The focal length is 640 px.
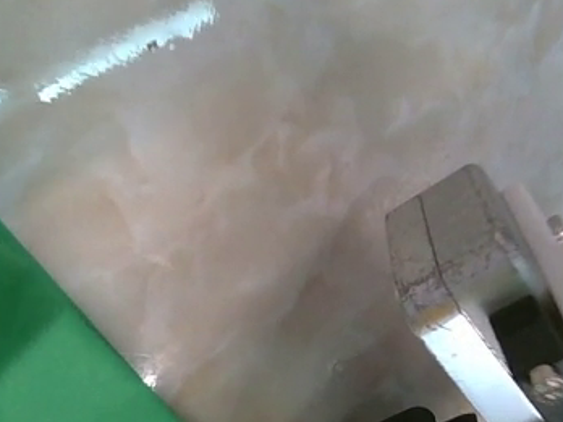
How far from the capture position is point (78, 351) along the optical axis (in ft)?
0.450

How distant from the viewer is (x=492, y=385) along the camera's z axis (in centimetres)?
10.3

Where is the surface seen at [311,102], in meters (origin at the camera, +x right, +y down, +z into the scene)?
(0.008, -0.027, 0.164)

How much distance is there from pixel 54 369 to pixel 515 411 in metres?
0.093

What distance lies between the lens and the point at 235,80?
5.93 inches

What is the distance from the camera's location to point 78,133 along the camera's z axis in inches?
5.17

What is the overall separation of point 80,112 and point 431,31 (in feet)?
0.345

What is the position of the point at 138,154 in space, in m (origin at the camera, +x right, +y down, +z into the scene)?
(-0.031, -0.012, 0.139)

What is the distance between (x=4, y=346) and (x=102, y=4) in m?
0.071

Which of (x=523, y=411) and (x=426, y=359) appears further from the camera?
(x=426, y=359)

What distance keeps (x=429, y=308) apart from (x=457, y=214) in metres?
0.022

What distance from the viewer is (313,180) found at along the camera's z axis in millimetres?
168

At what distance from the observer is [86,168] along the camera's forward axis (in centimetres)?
13.3

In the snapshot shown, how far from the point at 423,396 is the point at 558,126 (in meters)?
0.110

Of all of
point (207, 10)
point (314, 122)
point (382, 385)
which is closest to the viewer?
point (207, 10)

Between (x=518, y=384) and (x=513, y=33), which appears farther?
(x=513, y=33)

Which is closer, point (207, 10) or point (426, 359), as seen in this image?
point (207, 10)

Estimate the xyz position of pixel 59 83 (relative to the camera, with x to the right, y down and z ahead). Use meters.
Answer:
(-0.044, -0.025, 0.128)

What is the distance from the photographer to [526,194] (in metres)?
0.128

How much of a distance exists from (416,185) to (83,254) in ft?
0.332

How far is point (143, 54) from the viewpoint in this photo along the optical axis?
13.7 centimetres

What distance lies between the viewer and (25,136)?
12.6cm

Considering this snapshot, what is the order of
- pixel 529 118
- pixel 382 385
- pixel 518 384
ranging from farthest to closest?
pixel 529 118
pixel 382 385
pixel 518 384
